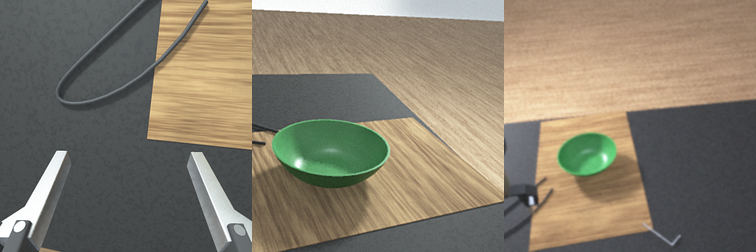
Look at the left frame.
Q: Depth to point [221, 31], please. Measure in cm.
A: About 18.4 centimetres.
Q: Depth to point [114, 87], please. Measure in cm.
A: About 21.6 centimetres.
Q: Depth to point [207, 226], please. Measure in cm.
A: About 25.9 centimetres.
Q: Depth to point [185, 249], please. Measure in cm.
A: About 27.6 centimetres.
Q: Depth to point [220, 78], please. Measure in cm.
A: About 19.8 centimetres.
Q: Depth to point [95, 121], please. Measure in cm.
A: About 23.2 centimetres.
